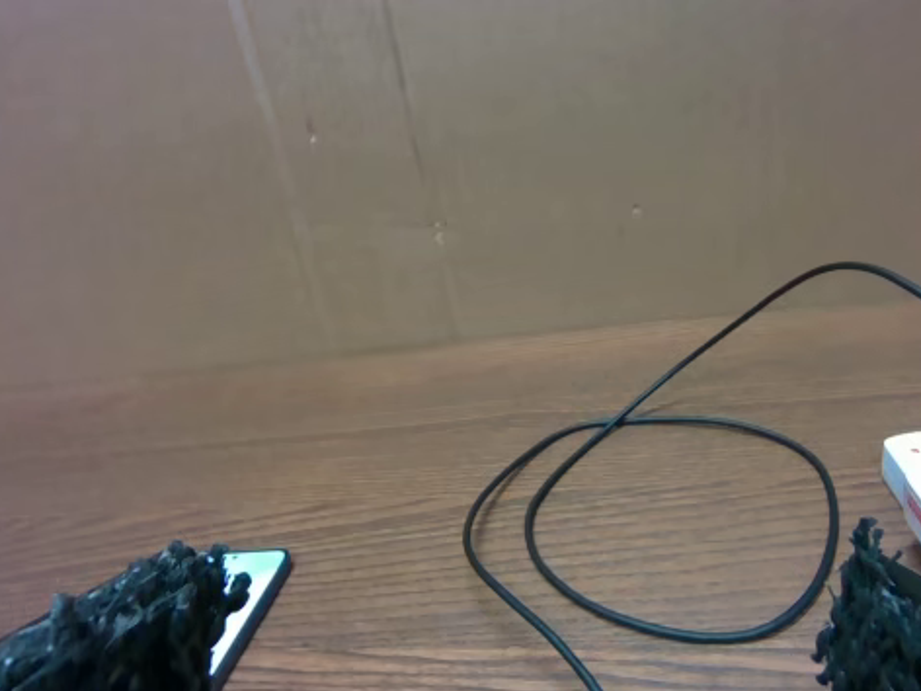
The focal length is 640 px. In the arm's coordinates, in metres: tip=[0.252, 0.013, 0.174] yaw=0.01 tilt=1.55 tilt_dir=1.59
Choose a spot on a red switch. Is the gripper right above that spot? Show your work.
Red switch: pixel (916, 516)
Going straight down, the gripper lands: below the picture
Gap right in the picture ≈ 0.157 m
Gap up in the picture ≈ 0.165 m
Picture right, in the arm's axes = (cos(yaw), sin(yaw)) = (cos(0.01), sin(0.01)) = (1.000, 0.010)
Picture up, in the arm's axes = (-sin(yaw), cos(yaw)) = (-0.010, 1.000)
Move = gap right * picture right + gap up * picture up = 0.157 * (1.000, 0.010) + 0.165 * (-0.010, 1.000) = (0.155, 0.167) m
Target = tip + move = (0.252, 0.013) + (0.155, 0.167) = (0.407, 0.180) m
Distance to move = sqrt(0.155^2 + 0.167^2) = 0.228 m
Lined up (within 0.02 m)? 0.228 >= 0.02, so no
